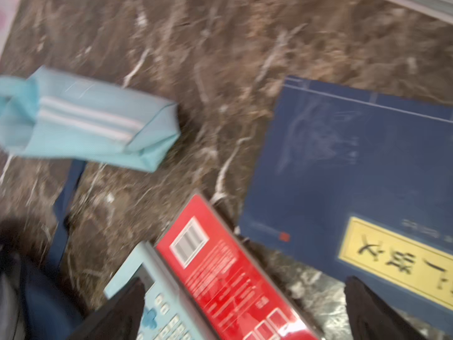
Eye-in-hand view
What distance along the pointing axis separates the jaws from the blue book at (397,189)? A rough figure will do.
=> Around 6 cm forward.
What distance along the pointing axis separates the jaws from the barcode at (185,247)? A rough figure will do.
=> Around 9 cm forward.
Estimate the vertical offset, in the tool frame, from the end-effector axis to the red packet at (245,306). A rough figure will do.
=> Move 11 cm down.
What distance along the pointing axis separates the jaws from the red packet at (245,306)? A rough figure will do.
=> Around 5 cm forward.
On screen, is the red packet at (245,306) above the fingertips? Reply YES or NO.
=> NO.
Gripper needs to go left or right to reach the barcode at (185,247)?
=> My answer: left.
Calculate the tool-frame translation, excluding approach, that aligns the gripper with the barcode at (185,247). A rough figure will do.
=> You'd move 5 cm left and 8 cm down.
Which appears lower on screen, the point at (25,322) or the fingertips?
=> In the picture, the point at (25,322) appears lower than the fingertips.
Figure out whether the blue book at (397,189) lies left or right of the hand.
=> My answer: right.
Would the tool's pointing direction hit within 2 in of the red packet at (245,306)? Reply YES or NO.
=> NO
